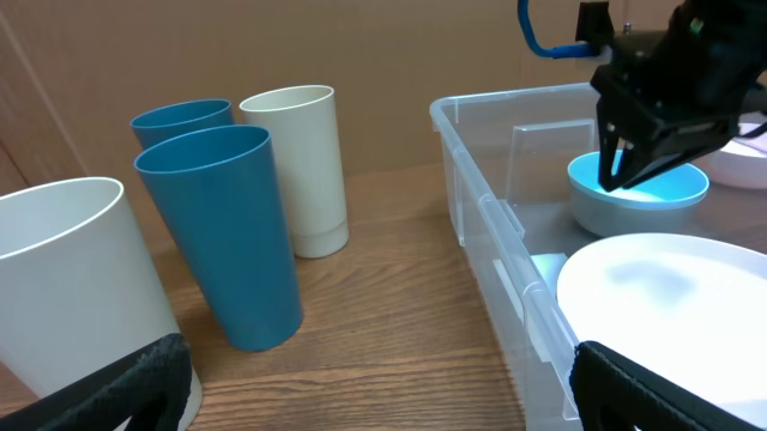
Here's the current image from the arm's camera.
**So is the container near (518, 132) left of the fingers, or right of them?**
right

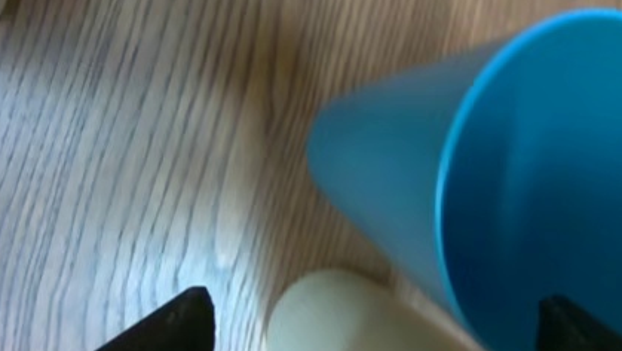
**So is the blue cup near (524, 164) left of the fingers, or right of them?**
right

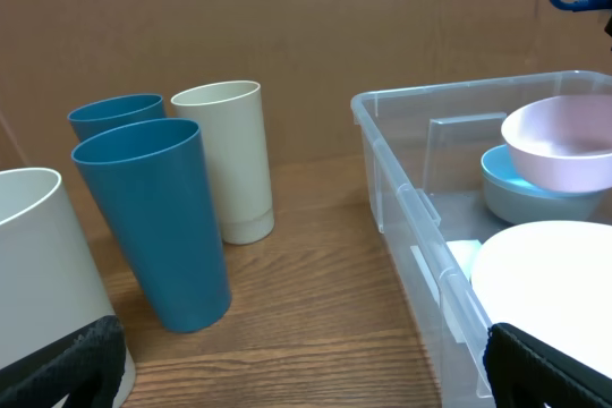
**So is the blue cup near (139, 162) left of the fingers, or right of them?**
left

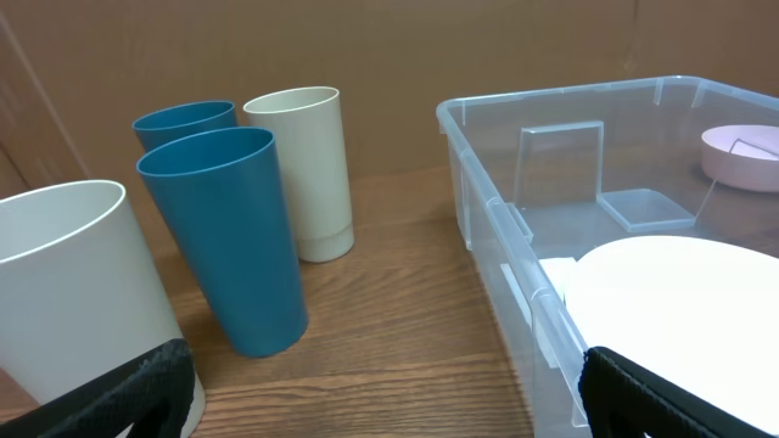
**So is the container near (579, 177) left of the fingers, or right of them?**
right

